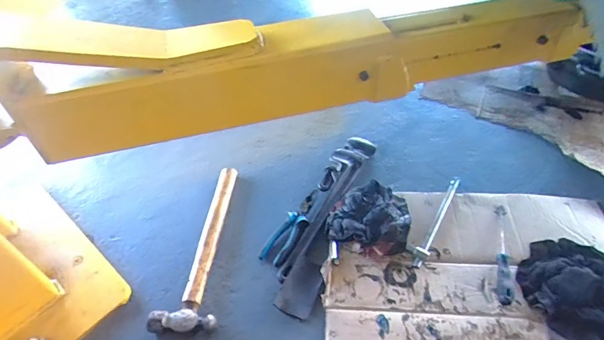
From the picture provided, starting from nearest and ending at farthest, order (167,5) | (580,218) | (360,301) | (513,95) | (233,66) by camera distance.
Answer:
(233,66) → (360,301) → (580,218) → (513,95) → (167,5)

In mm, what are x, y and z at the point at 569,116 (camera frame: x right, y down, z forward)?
(681, -136, 966)

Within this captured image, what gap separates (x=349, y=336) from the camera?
25.50 inches

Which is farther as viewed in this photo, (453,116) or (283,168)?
(453,116)

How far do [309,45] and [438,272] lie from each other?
0.490 m

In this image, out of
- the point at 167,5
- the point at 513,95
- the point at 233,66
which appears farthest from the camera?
the point at 167,5

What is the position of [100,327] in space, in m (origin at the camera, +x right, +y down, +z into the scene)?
(-0.359, 0.281, 0.677)

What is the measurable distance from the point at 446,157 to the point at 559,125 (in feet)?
1.060

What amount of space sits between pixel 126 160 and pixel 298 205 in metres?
0.492

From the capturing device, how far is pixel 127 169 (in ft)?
3.200

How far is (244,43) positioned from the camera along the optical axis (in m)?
0.474

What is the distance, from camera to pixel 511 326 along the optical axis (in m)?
0.639

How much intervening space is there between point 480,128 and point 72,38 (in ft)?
2.981

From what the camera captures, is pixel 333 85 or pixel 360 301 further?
pixel 360 301

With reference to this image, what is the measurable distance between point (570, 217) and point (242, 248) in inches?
26.19

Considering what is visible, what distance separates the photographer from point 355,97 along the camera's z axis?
1.795ft

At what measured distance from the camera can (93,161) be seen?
3.275ft

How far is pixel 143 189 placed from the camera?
36.50 inches

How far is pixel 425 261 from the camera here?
2.412ft

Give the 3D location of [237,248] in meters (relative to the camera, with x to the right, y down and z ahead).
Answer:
(-0.133, 0.162, 0.787)

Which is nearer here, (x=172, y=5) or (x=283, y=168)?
(x=283, y=168)

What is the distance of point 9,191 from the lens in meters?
0.898

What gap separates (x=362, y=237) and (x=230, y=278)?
0.890 feet
